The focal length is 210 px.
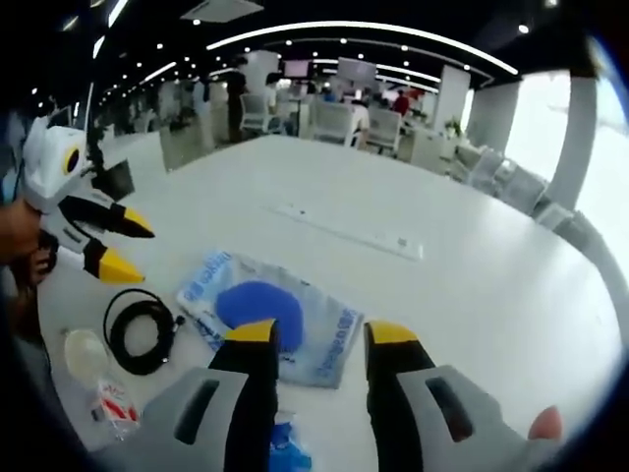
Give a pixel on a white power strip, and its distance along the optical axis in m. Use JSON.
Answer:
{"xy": [349, 231], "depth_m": 0.375}

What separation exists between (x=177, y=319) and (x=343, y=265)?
239mm

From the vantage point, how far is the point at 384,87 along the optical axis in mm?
4186

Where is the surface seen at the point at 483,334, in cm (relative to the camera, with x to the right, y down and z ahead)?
(24.0, 15.0, 20.5)

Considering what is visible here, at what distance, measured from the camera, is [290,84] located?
9.096ft

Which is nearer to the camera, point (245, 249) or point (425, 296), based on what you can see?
point (425, 296)

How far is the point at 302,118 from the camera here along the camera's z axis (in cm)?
317.2

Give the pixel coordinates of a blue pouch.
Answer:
(285, 447)

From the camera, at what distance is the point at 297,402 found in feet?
0.491

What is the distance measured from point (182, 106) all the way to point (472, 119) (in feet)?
22.956

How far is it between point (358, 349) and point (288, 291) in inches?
4.22

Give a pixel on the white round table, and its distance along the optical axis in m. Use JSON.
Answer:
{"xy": [472, 295], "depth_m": 0.266}

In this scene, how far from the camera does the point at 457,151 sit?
2410 mm

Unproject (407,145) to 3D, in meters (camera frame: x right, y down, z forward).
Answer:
(1.273, -1.248, 2.620)

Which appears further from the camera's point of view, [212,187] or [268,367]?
[212,187]

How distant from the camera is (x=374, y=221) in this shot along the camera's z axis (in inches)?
16.10

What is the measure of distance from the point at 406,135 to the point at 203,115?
11.208 ft

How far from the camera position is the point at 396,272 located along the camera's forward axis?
303 mm

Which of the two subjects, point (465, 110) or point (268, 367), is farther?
point (465, 110)

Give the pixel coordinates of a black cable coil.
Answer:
(140, 331)

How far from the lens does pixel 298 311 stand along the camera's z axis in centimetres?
22.4
